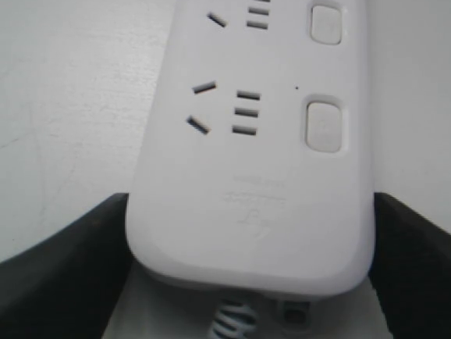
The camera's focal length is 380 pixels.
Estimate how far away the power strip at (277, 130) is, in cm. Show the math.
True size: about 6.8 cm
Edges: (147, 130), (367, 130)
Apparent size = 367 - 147 = 220 px
Depth = focal length * true size / apparent size = 380 * 6.8 / 220 = 11.7 cm
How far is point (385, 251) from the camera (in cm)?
10.8
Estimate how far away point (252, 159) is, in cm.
10.9
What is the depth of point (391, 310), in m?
0.105
